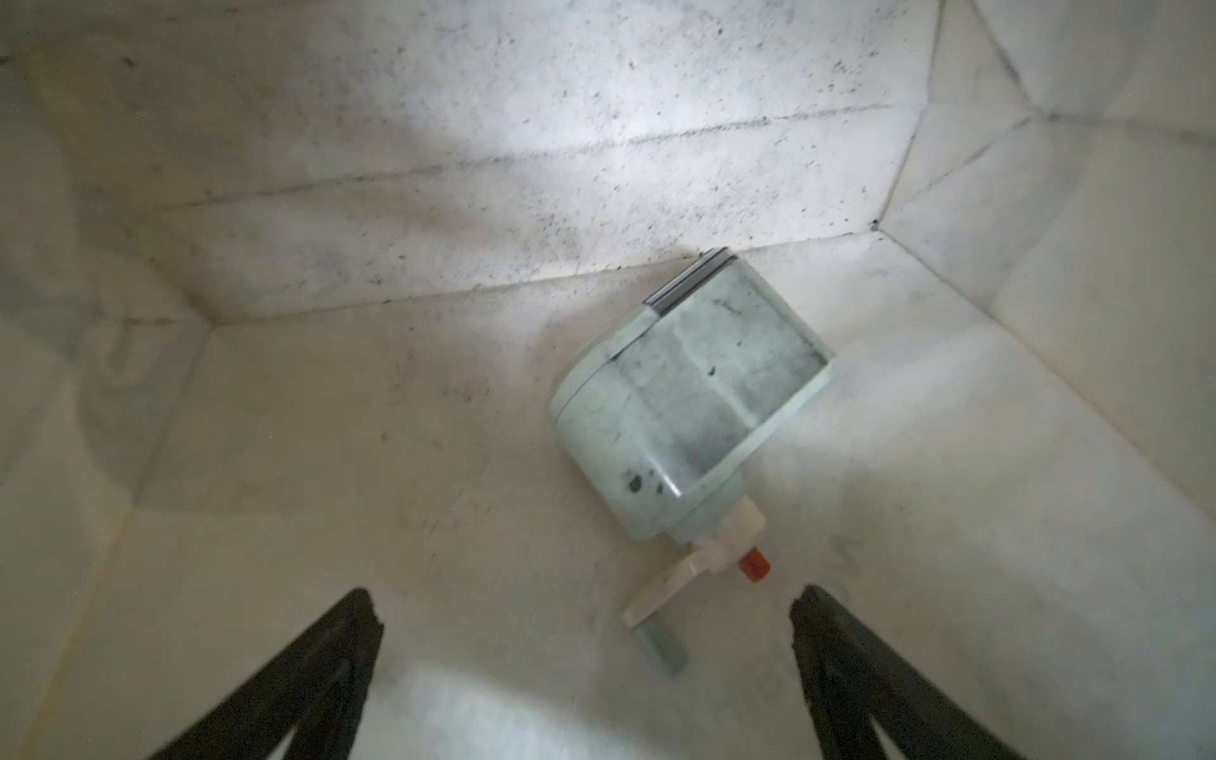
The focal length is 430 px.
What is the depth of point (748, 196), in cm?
21.6
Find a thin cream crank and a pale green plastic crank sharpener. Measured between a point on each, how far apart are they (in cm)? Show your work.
Thin cream crank: at (660, 587), depth ≈ 15.2 cm
Pale green plastic crank sharpener: at (685, 400), depth ≈ 14.0 cm
Gap across the image ≈ 6.3 cm
Depth gap = 15.2 - 14.0 = 1.2 cm
Total distance = sqrt(gap across the image^2 + depth gap^2) = sqrt(6.3^2 + 1.2^2) = 6.4 cm
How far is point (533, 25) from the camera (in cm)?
15.4
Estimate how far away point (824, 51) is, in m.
0.18
